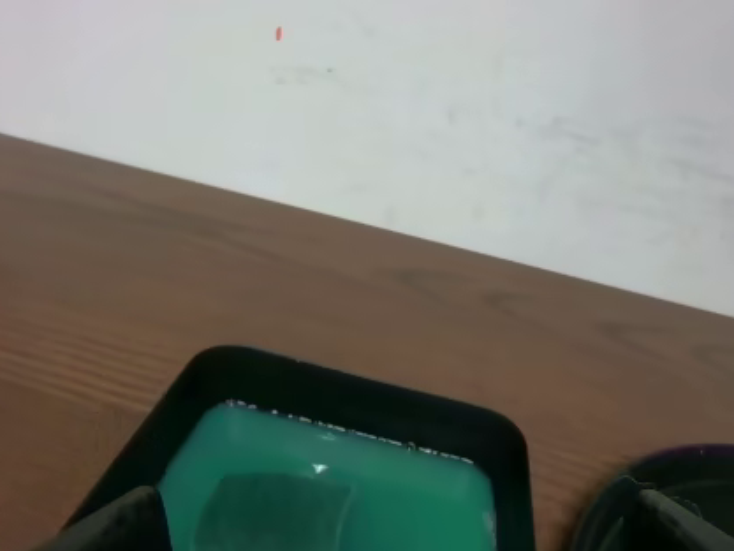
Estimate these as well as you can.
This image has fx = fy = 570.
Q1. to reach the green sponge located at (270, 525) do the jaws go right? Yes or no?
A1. no

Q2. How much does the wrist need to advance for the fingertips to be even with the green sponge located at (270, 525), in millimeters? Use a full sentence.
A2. Along the tool axis, the green sponge located at (270, 525) sits beyond the tool tip by 110 millimeters.

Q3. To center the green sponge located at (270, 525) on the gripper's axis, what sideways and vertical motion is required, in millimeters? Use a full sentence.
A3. To line the gripper up with the green sponge located at (270, 525) in its own frame, it should move 53 millimeters to the left and 115 millimeters down.

